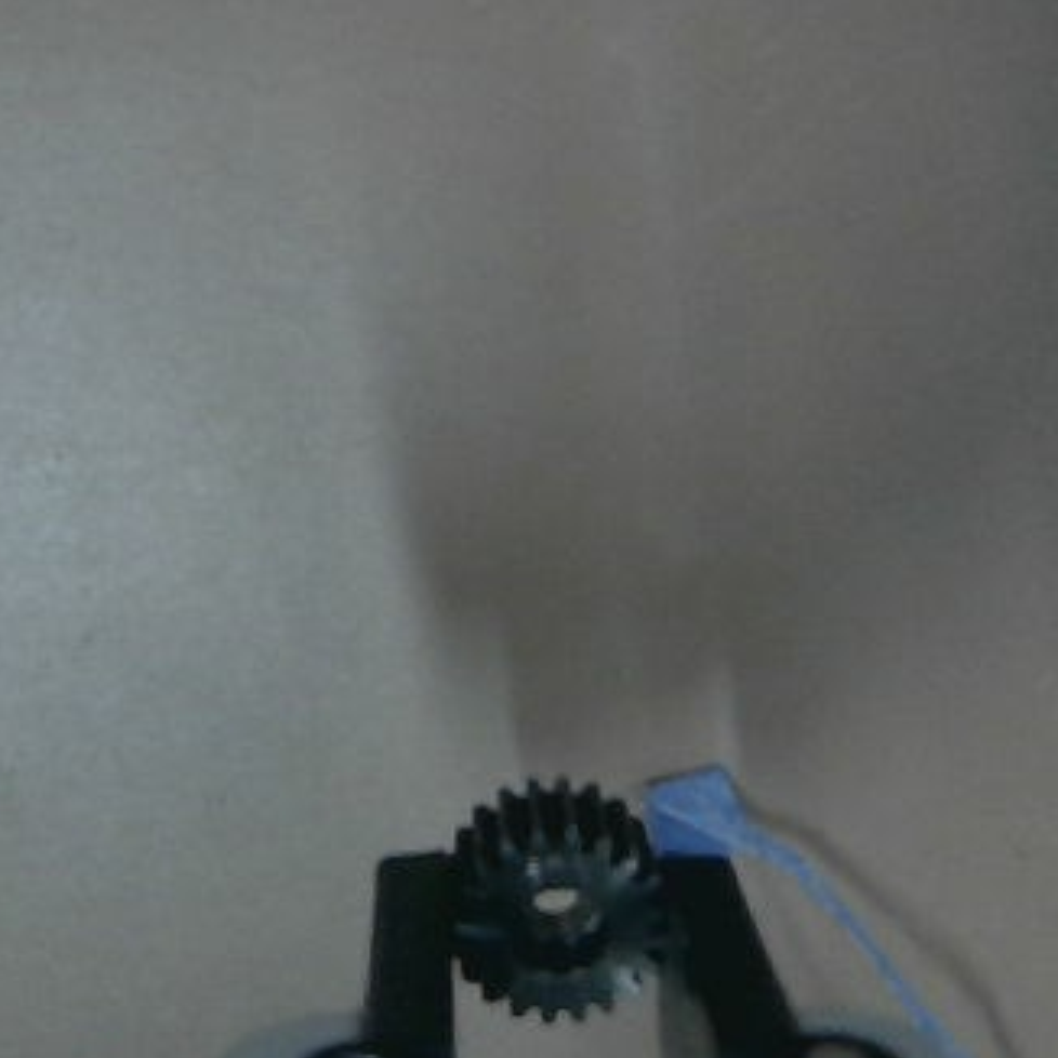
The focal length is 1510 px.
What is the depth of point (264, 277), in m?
0.18
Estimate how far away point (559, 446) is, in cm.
18.6
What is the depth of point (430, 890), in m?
0.15
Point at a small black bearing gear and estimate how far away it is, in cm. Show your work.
Position in the image: (559, 903)
Endpoints: (548, 788), (571, 1014)
Size in the image = sqrt((571 - 548)^2 + (1014 - 788)^2) = 227 px
Physical size: about 2.2 cm
Distance = focal length * physical size / size in the image = 1510 * 2.2 / 227 = 14.6 cm
